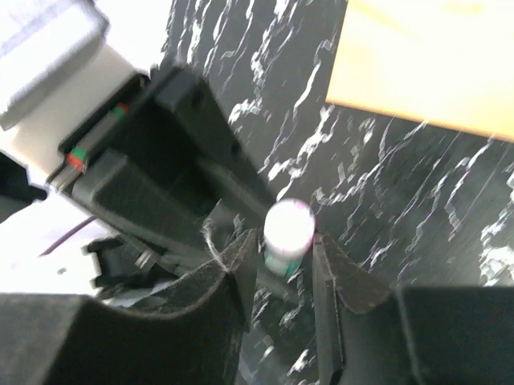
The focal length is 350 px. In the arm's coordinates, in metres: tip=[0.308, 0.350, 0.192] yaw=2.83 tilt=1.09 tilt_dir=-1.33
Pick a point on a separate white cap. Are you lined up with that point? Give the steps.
Separate white cap: at (290, 218)
Going straight down, the gripper lands at: (445, 215)
Error right in the image ≈ 0.011 m (as if seen from straight overhead; perspective puts the point's pixel left of the landing spot)
Error up in the image ≈ 0.009 m
Image right, in the arm's axes = (cos(yaw), sin(yaw)) = (cos(2.83), sin(2.83)) = (-0.952, 0.307)
Image up, in the arm's axes = (-sin(yaw), cos(yaw)) = (-0.307, -0.952)
Move = error right × image right + error up × image up = 0.011 × (-0.952, 0.307) + 0.009 × (-0.307, -0.952) = (-0.013, -0.005) m
Goal = tip + move = (0.308, 0.350) + (-0.013, -0.005) = (0.295, 0.345) m
Length of the move = √((-0.013)² + (-0.005)²) = 0.014 m
Lined up (within 0.02 m)? 0.014 < 0.02, so yes
